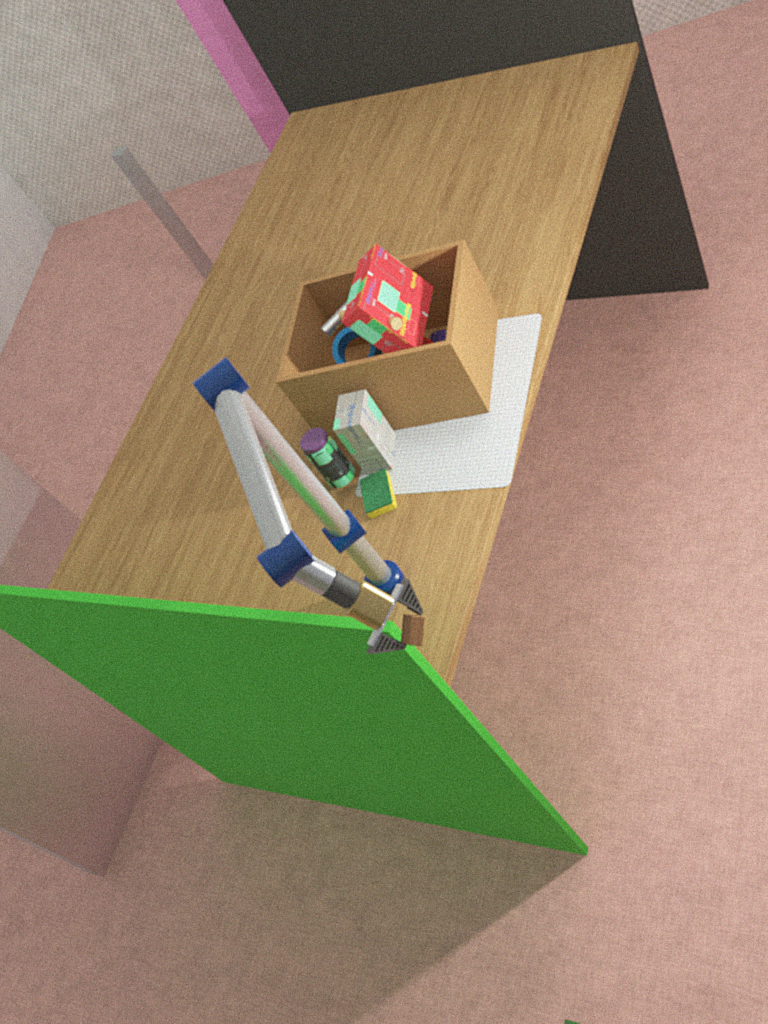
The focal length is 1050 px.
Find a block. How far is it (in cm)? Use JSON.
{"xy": [412, 629], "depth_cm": 156.4}
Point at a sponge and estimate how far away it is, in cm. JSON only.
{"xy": [377, 493], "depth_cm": 219.6}
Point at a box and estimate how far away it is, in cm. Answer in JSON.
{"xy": [365, 432], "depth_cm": 215.5}
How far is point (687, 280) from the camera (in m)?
3.403
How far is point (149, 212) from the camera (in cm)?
526.5
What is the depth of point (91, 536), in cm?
255.9
